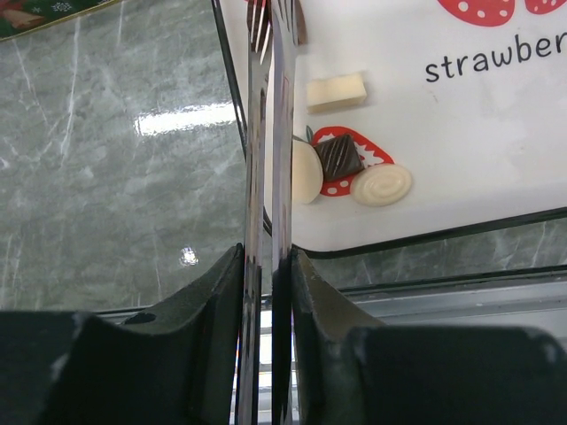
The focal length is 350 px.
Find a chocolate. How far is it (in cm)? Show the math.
Location: (337, 152)
Edges: (332, 139), (345, 176)
Size in the image = √((345 - 332)² + (176 - 139)²) = 39 px
Actual size ≈ 2.5 cm
Depth = focal length · actual size / size in the image = 350 · 2.5 / 39 = 22.4 cm
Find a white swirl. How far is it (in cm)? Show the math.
Location: (381, 185)
Edges: (352, 185), (411, 185)
Size in the image = 411 - 352 = 59 px
Actual size ≈ 3.8 cm
Depth = focal length · actual size / size in the image = 350 · 3.8 / 59 = 22.5 cm
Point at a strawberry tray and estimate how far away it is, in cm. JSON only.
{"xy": [463, 108], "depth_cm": 22.0}
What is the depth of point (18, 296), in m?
0.267
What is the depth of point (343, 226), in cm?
23.3
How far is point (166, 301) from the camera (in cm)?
8.8
